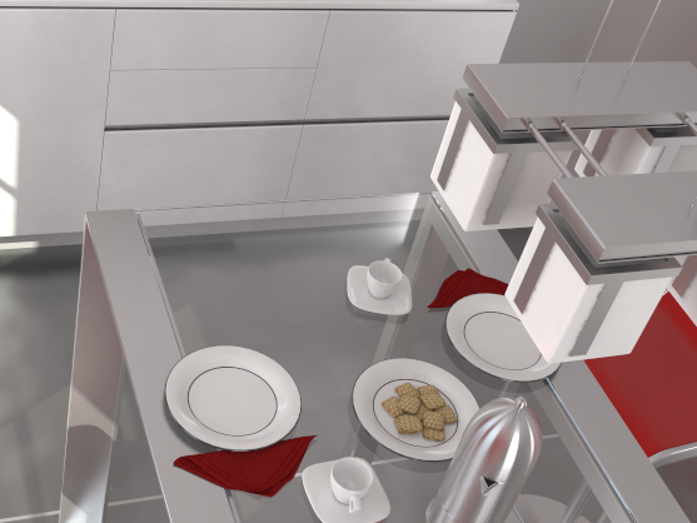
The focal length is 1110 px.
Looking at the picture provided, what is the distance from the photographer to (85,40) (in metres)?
2.86

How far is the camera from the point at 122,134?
311 centimetres

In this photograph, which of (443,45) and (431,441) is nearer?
(431,441)

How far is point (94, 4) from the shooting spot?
2.80 meters

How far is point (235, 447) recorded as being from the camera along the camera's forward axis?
5.44ft

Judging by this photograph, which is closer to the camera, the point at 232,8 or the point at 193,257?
the point at 193,257

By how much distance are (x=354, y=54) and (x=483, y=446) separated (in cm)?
192

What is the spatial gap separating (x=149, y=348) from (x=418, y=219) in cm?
66

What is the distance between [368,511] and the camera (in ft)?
5.35

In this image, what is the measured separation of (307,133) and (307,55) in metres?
0.28

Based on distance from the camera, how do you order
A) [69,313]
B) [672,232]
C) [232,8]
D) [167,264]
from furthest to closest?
[69,313]
[232,8]
[167,264]
[672,232]

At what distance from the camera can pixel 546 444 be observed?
1824 millimetres

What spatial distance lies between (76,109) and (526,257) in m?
2.12

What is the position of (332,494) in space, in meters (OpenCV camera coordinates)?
(-0.02, 0.34, 1.64)

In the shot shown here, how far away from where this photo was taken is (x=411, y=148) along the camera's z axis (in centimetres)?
354

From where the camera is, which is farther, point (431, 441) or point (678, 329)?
point (678, 329)

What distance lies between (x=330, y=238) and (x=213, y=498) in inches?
25.6

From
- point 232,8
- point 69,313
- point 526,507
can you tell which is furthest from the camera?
point 69,313

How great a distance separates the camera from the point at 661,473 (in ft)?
10.6

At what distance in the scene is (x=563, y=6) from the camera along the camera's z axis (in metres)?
3.99

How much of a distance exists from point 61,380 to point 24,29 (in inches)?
36.9

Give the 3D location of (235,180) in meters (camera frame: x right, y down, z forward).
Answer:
(-0.34, -0.25, 3.38)

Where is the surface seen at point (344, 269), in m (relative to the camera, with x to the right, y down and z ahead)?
(-0.01, 0.01, 2.04)
